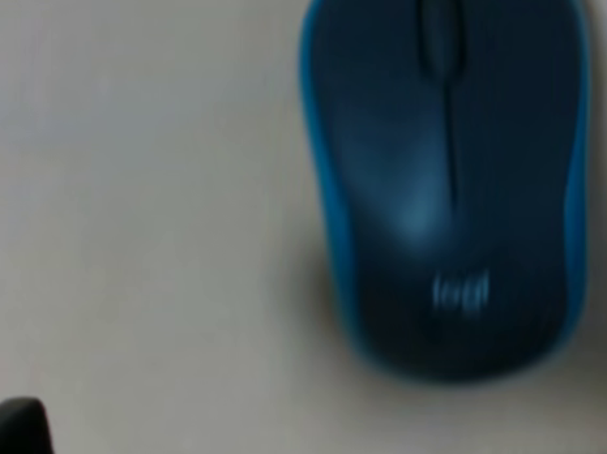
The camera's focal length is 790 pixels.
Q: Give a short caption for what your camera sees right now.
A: Blurry computer mouse on pale surface
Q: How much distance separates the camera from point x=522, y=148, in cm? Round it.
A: approx. 15 cm
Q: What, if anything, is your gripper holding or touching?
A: Nothing that can be seen
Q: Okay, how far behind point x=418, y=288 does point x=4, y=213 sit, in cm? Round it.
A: approx. 4 cm
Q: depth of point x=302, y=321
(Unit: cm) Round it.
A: approx. 20 cm
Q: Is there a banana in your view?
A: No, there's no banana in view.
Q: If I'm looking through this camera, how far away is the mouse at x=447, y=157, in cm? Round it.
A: approx. 15 cm
